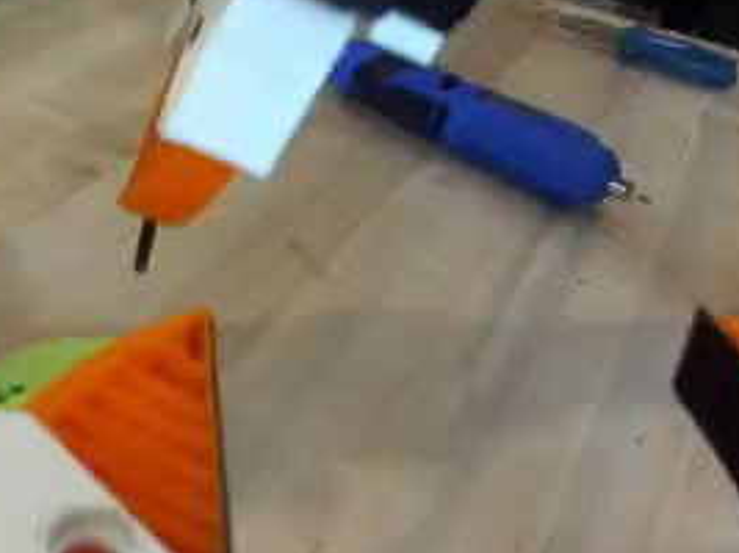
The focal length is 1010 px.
Which one's nearer, the spot at (524,463) or the screwdriver at pixel (491,128)?
Answer: the spot at (524,463)
For the log: distance between the spot at (524,463) and the screwdriver at pixel (491,128), in inches?
Answer: 10.4 inches
The spot at (40,205) or the spot at (723,385), which one's closer?
Answer: the spot at (723,385)
how far away is the spot at (541,396) from the spot at (723,385)
[inches]
Answer: 11.9 inches
Is the spot at (541,396) or is the spot at (327,504) the farther one from the camera?
Answer: the spot at (541,396)
The spot at (707,396) — depth, in inches?
Answer: 6.8 inches
Where along the depth axis is the spot at (123,178), counting from the camera, in inches?
Answer: 21.7 inches
